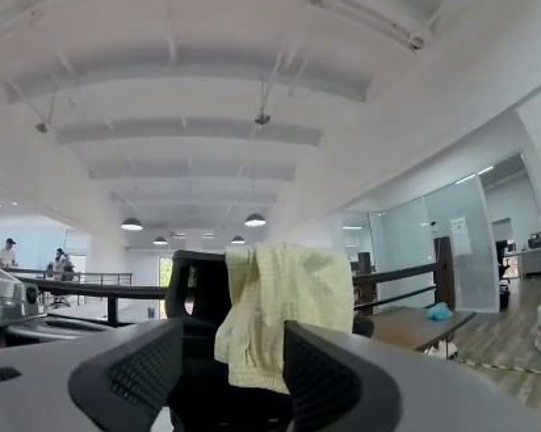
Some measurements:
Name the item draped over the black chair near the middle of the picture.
It is a pale yellow checked cloth or garment.
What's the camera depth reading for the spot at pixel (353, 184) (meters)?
3.41 m
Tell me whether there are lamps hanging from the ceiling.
Yes, several lamps hang from the ceiling.
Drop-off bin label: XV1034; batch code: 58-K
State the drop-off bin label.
XV1034
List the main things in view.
Chair, yellow cloth, gripper fingers, railing, ceiling lamps, glass partition, wooden surface, people
